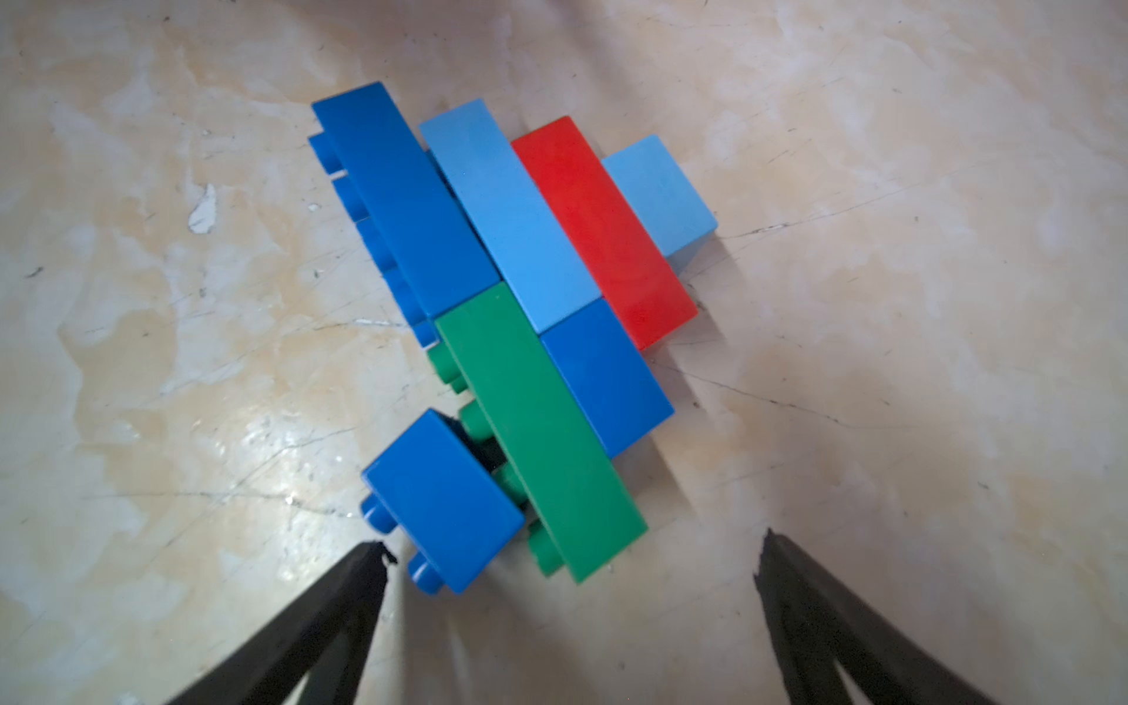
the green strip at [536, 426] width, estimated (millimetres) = 20
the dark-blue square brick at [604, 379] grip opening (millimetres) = 19
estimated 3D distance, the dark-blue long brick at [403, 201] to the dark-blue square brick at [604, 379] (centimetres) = 6.7
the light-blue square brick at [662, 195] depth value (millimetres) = 112
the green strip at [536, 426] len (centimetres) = 6.5
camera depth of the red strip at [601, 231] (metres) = 0.106
